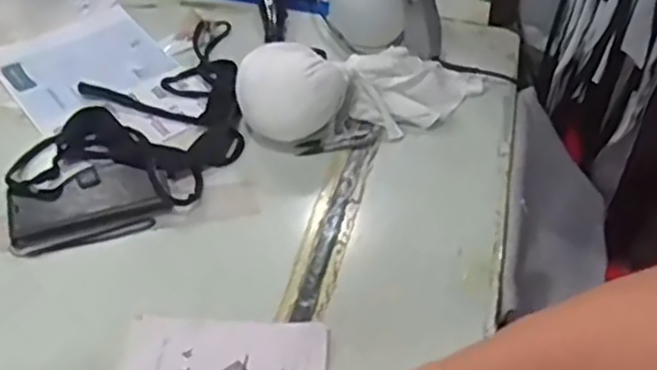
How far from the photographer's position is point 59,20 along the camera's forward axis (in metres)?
1.027

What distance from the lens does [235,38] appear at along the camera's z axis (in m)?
1.022

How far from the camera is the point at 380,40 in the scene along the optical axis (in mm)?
1016

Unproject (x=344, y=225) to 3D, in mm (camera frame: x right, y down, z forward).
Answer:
(18, 45, 780)

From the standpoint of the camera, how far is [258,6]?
1037mm

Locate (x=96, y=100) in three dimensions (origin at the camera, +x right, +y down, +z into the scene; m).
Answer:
(-0.298, -0.108, 0.904)

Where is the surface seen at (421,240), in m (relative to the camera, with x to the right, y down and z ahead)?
(0.101, 0.060, 0.760)

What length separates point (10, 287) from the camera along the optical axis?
751mm

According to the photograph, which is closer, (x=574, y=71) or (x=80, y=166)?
(x=80, y=166)

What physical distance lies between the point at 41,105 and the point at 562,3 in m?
0.716

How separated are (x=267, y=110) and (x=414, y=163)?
190 mm

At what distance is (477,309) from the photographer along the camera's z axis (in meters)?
0.698

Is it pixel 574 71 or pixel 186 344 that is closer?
pixel 186 344

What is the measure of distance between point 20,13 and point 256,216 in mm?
530

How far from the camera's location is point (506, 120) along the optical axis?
0.907 meters

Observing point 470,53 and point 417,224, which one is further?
point 470,53

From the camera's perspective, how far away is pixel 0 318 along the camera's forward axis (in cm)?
74.4

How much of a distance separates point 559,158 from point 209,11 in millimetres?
553

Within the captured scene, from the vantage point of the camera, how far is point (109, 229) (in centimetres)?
76.3

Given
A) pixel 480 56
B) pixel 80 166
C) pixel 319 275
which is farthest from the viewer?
pixel 480 56

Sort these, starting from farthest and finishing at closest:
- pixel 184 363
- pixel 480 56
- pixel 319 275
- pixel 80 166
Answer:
pixel 480 56, pixel 80 166, pixel 319 275, pixel 184 363

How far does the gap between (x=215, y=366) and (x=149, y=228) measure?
0.195 meters

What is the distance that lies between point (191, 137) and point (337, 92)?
0.193 metres
